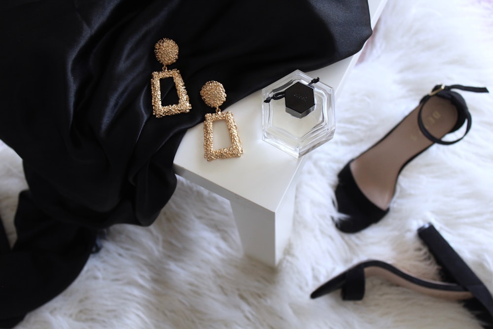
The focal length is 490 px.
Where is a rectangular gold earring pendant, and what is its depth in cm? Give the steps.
Location: (232, 136)
Edges: (217, 112), (224, 158)
Apparent size = sqrt((224 - 217)^2 + (158 - 112)^2) = 47 px
Real size: about 3.8 cm
Depth = focal length * real size / apparent size = 490 * 3.8 / 47 = 39.6 cm
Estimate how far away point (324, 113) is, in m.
0.400
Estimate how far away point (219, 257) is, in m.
0.578
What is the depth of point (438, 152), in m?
0.602
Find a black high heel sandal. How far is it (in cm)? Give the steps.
Location: (394, 156)
Edges: (335, 222), (464, 86)
Apparent size = sqrt((464 - 335)^2 + (222 - 86)^2) = 187 px
Real size: about 22.6 cm
Depth = focal length * real size / apparent size = 490 * 22.6 / 187 = 59.2 cm
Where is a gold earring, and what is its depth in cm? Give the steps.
Location: (167, 58)
Edges: (164, 38), (170, 115)
Apparent size = sqrt((170 - 164)^2 + (115 - 38)^2) = 77 px
Real size: about 6.5 cm
Depth = focal length * real size / apparent size = 490 * 6.5 / 77 = 41.4 cm
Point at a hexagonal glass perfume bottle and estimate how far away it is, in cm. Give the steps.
Location: (297, 114)
Edges: (293, 156), (301, 71)
Apparent size = sqrt((301 - 293)^2 + (156 - 71)^2) = 85 px
Real size: about 7.0 cm
Depth = focal length * real size / apparent size = 490 * 7.0 / 85 = 40.4 cm
